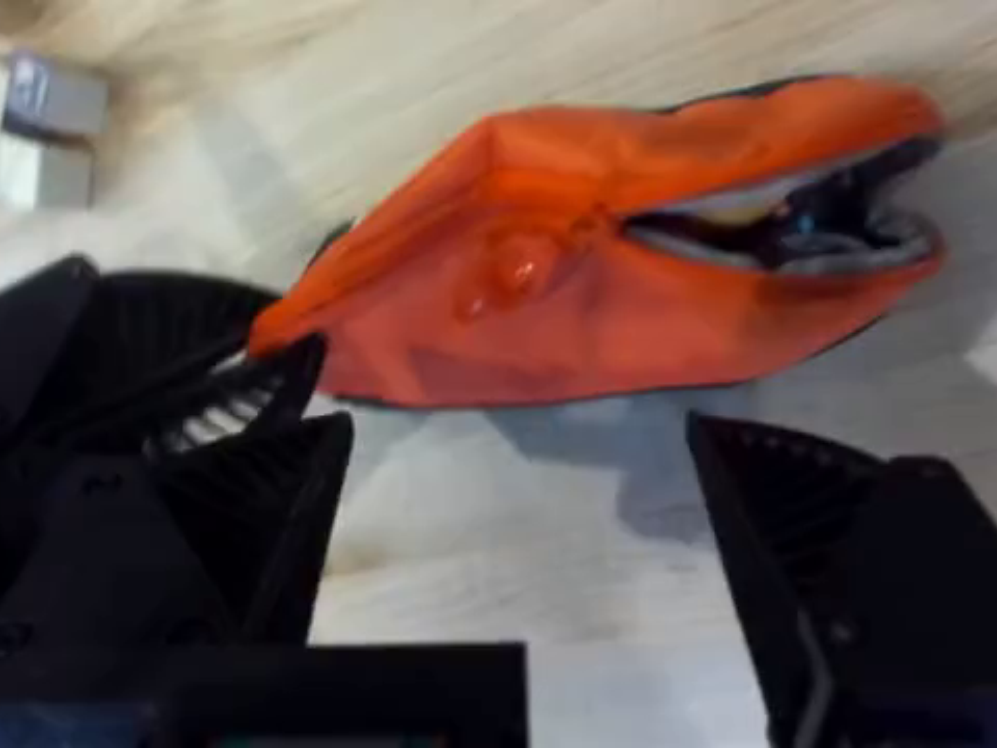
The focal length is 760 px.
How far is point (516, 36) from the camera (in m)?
0.29
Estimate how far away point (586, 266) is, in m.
0.20
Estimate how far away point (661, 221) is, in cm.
19.2
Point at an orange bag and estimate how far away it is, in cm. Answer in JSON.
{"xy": [620, 250], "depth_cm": 19.0}
